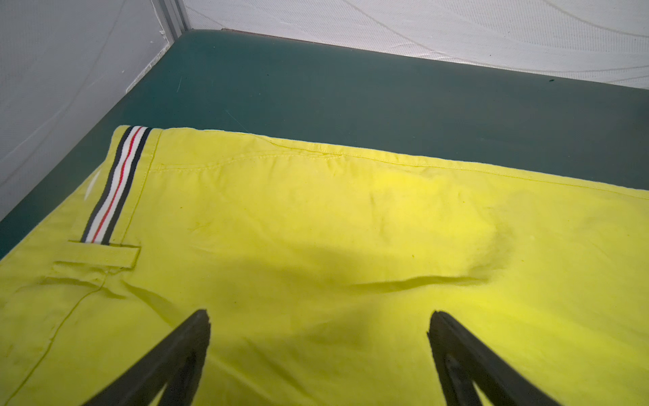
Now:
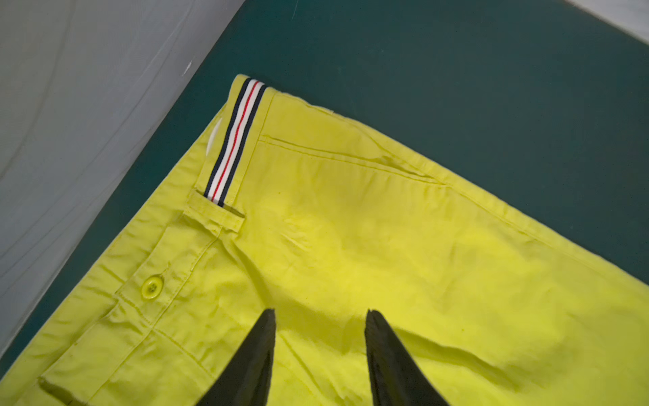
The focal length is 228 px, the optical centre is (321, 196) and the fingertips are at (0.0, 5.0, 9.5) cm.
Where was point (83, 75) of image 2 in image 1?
out of view
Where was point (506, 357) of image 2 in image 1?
[464, 263]
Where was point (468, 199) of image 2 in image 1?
[364, 158]
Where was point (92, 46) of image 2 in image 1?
out of view
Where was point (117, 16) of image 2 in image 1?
out of view
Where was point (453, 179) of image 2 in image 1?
[347, 149]
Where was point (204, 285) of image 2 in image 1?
[74, 352]
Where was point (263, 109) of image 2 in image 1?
[151, 143]
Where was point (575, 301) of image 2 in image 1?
[483, 196]
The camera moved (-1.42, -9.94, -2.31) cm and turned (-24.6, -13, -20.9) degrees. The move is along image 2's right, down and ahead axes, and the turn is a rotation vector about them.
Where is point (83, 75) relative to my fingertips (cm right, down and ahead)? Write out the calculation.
Same point in image 1: out of view, so can't triangulate
Depth ≈ 18.4 cm
Right of the camera ≈ -19.3 cm
Down from the camera ≈ -9.2 cm
From the fingertips = (right, down, depth) - fingertips = (-19.3, -9.2, 18.4) - (0.0, 5.0, 9.5) = (-19.3, -14.2, 8.9) cm
Is that point where the fingertips would close? no
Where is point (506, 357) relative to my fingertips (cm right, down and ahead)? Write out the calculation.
Same point in image 1: (464, 263)
Lens distortion: small
Without the rotation = (464, 263) rotated by (24.6, 13, 20.9) degrees = (511, 228)
Shift in y = 228 - 357 = -129 px
Pixels from centre = 228 - 196 = 32 px
Depth = (focal length · move down - pixels from centre · move ahead) / shift = (228 · (-9.94) - 32 · (-2.31)) / (-129) = (-2266.32 - (-73.92)) / (-129) = -2192.4 / (-129) = 17.0 cm
Right of the camera ≈ 13.8 cm
Down from the camera ≈ 11.2 cm
From the fingertips = (right, down, depth) - fingertips = (13.8, 11.2, 17.0) - (0.0, 5.0, 9.5) = (13.8, 6.2, 7.5) cm
Is that point where the fingertips would close? no
